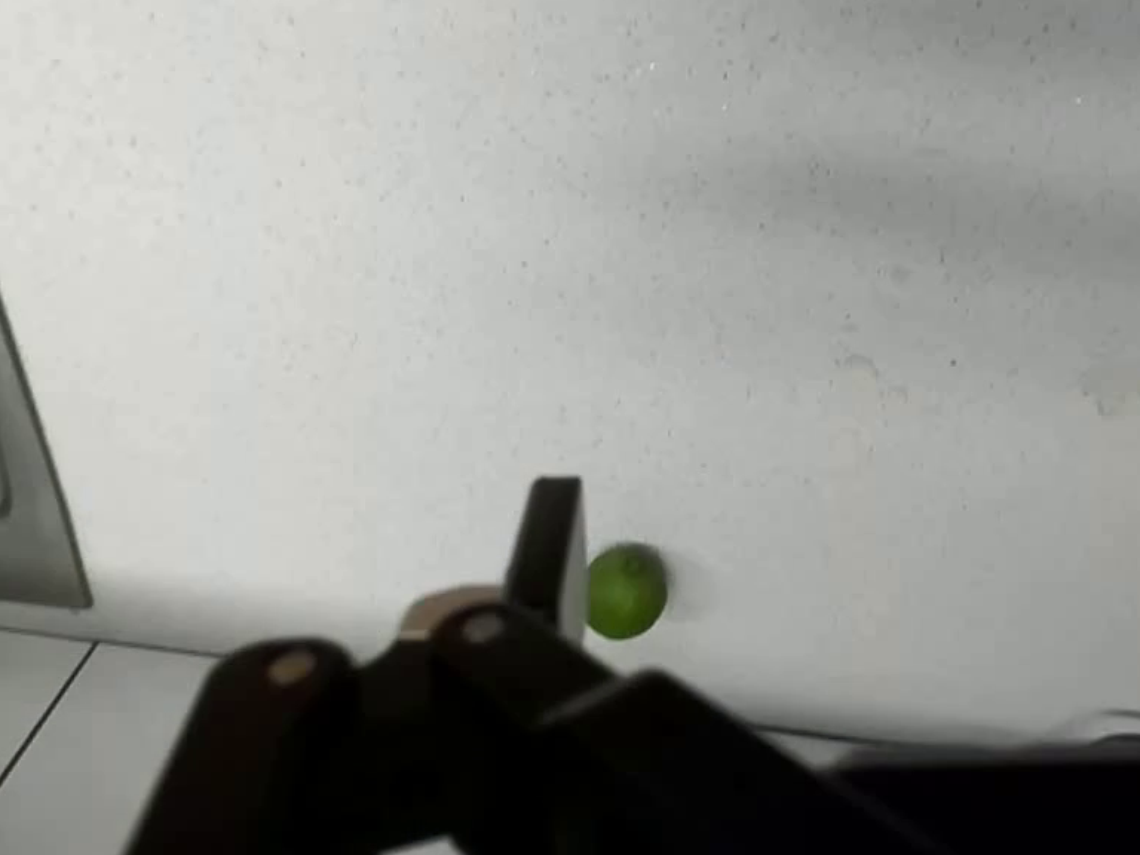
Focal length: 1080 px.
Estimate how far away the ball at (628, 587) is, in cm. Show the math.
Real size ≈ 6.5 cm
Opposite edges: (628, 542), (628, 639)
Apparent size = 639 - 542 = 97 px
Depth = focal length * real size / apparent size = 1080 * 6.5 / 97 = 72.4 cm
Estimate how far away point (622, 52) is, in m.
0.543
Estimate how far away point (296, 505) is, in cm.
74.2
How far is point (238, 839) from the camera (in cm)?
8.4
